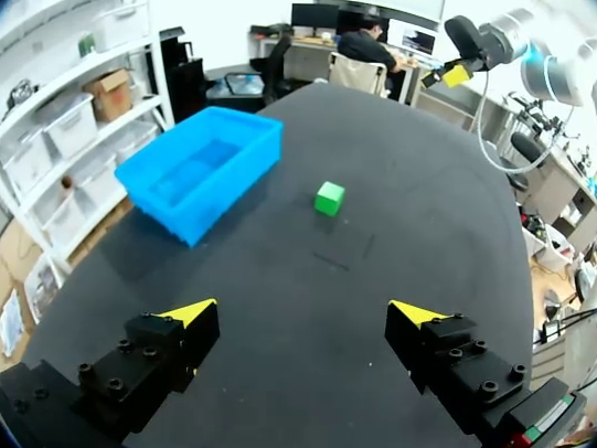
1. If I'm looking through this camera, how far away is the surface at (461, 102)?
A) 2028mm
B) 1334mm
A
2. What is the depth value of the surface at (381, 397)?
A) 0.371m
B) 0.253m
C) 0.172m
C
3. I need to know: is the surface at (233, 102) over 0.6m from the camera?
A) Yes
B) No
A
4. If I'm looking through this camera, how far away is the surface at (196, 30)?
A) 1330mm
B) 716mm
A
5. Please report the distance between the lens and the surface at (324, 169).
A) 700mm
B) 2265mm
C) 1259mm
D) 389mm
D
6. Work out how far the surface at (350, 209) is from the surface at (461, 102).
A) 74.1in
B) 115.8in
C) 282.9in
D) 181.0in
B
